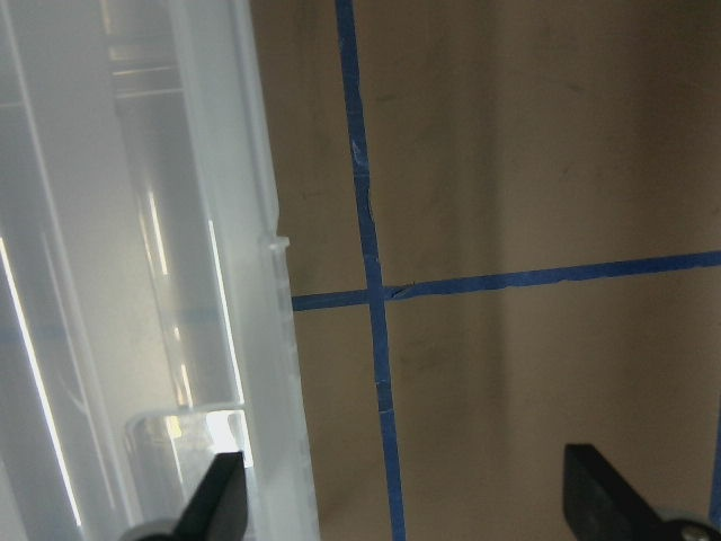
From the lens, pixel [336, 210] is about 0.324 m away.
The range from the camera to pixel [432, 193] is 0.323 m.
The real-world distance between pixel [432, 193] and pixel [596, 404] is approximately 0.188 m.
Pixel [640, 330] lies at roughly 0.349 m from the camera.
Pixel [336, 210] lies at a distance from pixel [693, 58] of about 0.229 m.
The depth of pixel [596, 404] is 0.363 m.
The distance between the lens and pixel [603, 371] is 0.357 m.
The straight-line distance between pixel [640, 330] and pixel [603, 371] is 0.036 m.
